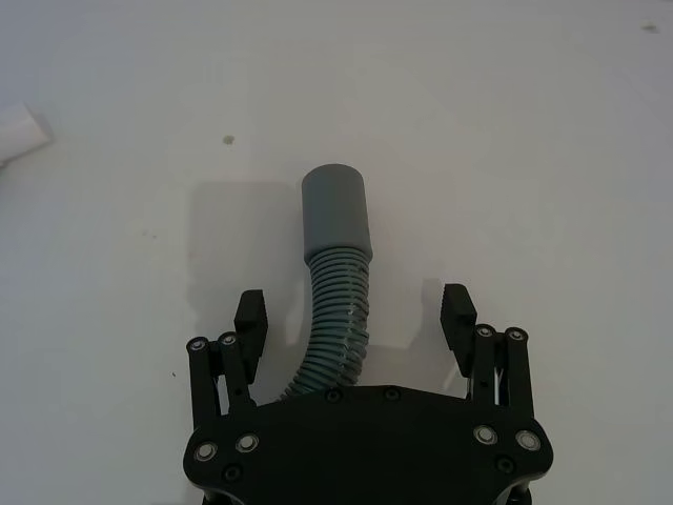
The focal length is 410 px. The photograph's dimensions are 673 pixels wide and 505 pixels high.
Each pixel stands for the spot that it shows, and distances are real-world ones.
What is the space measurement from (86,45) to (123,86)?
0.037m

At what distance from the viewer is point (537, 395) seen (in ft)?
0.549

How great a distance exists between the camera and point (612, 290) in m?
0.189

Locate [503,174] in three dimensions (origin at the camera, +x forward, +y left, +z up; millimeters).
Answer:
(219, -87, 42)

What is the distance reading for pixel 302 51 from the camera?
9.90 inches

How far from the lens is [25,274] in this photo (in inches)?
7.36

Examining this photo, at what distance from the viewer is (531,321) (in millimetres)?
181

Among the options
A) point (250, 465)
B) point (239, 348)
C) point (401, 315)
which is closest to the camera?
point (250, 465)

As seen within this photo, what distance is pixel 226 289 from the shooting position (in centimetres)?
18.7

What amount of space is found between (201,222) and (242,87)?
3.51 inches

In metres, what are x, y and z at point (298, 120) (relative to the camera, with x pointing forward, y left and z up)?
(0.229, 0.022, 0.073)

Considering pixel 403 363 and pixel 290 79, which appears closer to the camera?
pixel 403 363

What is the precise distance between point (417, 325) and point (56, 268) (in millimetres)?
167

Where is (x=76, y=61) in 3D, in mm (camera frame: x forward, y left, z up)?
(234, 150, 110)

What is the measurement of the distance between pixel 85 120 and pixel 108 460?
0.564 ft

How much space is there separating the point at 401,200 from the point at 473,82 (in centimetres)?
9.7

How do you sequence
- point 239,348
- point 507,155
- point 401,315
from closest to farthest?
1. point 239,348
2. point 401,315
3. point 507,155

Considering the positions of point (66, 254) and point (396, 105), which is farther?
point (396, 105)

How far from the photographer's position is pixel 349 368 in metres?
0.153

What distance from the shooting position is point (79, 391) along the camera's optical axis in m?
0.167

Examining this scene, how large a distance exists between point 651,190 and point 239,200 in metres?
0.217

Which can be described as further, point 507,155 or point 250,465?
point 507,155

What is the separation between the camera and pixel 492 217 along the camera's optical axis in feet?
0.677
